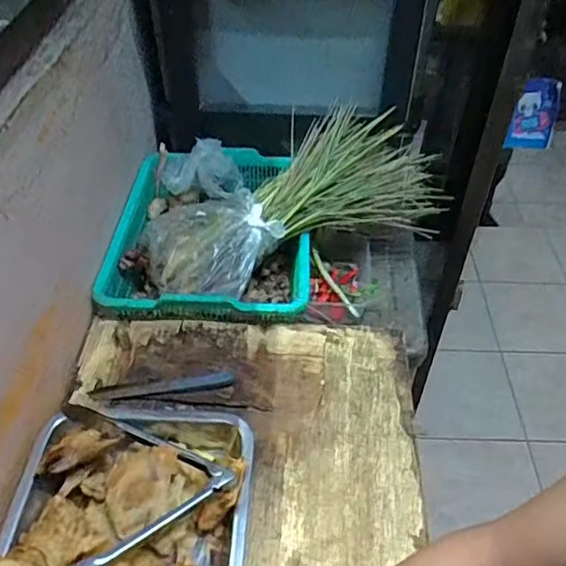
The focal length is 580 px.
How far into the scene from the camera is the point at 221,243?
836 millimetres

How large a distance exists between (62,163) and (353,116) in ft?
1.60

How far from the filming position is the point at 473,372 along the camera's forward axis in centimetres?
167.6

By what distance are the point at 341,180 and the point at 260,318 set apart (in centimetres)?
25.4

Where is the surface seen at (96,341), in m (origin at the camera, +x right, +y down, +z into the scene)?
(-0.253, 0.079, 0.780)

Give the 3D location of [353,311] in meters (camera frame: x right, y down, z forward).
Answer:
(0.108, 0.044, 0.880)

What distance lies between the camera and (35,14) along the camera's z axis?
68.0 centimetres

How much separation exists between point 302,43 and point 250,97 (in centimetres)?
26.4

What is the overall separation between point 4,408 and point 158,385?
0.19 m

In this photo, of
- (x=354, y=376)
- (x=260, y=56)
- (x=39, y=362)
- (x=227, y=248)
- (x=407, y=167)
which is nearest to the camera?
(x=39, y=362)

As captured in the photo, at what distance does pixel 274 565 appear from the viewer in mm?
591

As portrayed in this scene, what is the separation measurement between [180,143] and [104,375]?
0.50m

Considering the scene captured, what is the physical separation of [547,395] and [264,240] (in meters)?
1.10

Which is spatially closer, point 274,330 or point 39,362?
point 39,362

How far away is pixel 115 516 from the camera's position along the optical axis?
56.9 centimetres

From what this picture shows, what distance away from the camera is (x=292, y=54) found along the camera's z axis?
3.628ft

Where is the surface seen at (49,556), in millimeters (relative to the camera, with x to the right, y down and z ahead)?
(-212, 249, 523)

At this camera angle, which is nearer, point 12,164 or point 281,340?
point 12,164

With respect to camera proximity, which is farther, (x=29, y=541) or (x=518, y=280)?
(x=518, y=280)

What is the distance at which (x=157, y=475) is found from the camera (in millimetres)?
595

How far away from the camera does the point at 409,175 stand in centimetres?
92.1

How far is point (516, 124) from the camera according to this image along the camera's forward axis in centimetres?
169.0

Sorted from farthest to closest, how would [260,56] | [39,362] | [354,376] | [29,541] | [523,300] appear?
[523,300] > [260,56] > [354,376] > [39,362] > [29,541]
